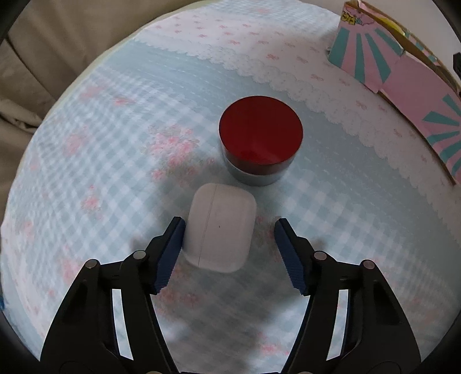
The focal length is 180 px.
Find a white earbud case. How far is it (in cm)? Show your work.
Location: (220, 227)
Edges: (186, 221), (252, 234)
Apparent size = sqrt((252 - 186)**2 + (234 - 221)**2) = 67 px
Actual size ~ 4.5 cm
Distance from the camera = focal length * actual size / apparent size = 180 * 4.5 / 67 = 12.1 cm
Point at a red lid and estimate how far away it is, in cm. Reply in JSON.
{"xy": [261, 142], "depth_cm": 11.0}
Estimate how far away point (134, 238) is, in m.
0.128
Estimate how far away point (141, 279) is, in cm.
6.2
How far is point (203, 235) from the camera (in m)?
0.111
